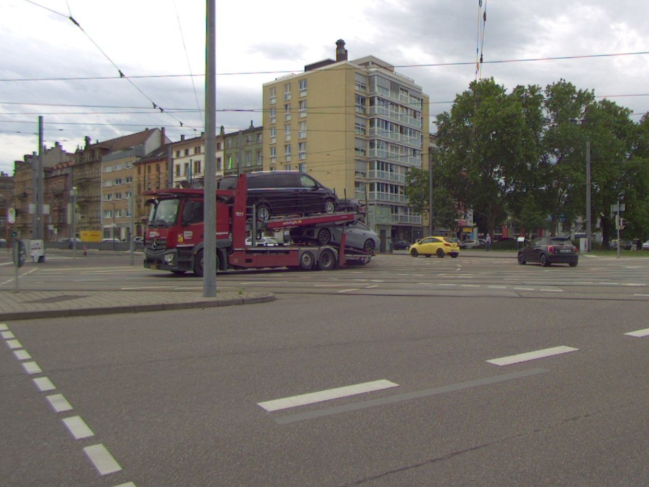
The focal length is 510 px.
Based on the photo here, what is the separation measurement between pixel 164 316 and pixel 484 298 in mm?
6057

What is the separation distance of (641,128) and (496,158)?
17606mm

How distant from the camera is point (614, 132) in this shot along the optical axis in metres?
56.0

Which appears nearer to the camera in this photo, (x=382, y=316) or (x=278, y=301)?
(x=382, y=316)

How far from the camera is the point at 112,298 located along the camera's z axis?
9121mm

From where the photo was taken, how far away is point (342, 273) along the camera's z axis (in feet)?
53.5

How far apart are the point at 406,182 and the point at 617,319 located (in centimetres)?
5587

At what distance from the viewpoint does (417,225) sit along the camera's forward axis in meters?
77.9

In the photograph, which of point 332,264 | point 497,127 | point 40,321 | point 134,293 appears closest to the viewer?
point 40,321

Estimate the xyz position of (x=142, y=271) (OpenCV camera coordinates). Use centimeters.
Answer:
(-589, 87, 1708)

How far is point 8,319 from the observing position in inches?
307

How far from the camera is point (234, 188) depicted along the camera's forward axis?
18.6 m

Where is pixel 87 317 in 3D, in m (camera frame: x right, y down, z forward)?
(-3.59, 1.08, 8.04)

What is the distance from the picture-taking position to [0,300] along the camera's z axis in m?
8.77

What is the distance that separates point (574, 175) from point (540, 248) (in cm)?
3512

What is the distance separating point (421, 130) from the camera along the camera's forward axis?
7800cm

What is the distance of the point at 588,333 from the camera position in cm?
700

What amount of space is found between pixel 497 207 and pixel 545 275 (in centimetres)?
5275

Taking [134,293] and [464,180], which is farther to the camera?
[464,180]

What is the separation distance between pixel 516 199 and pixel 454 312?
5531cm

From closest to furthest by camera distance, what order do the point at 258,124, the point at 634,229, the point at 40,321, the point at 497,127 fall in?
the point at 40,321
the point at 497,127
the point at 634,229
the point at 258,124

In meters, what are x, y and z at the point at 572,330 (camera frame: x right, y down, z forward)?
(3.56, 1.20, 7.22)

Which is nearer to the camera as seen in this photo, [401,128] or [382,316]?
[382,316]
